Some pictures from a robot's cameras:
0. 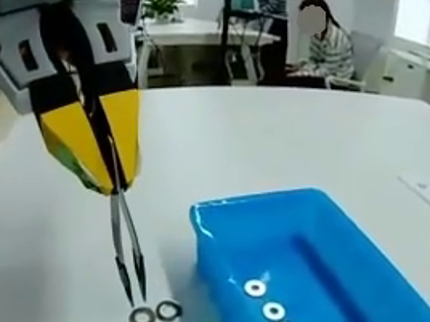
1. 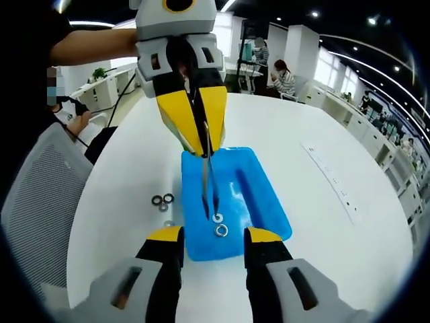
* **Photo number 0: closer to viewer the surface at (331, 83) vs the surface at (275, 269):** The surface at (275, 269)
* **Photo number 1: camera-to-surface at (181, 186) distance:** 24.4 centimetres
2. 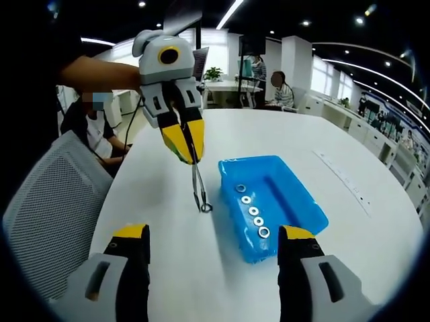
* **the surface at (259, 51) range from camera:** 126.9 centimetres
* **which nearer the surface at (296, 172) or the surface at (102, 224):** The surface at (102, 224)
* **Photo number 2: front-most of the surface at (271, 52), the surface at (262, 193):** The surface at (262, 193)
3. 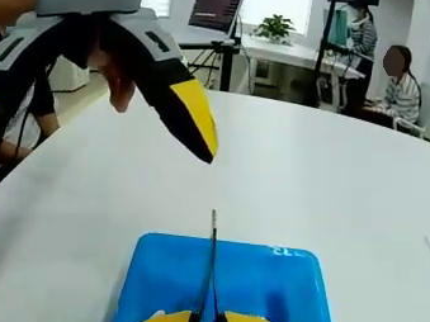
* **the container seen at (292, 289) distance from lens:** 17.4 centimetres
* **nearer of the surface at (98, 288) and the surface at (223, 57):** The surface at (98, 288)
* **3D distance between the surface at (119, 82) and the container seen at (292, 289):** 21.0 centimetres
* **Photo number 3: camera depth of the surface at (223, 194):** 30.5 centimetres
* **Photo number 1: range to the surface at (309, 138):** 41.5 centimetres
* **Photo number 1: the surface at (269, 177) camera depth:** 27.5 centimetres
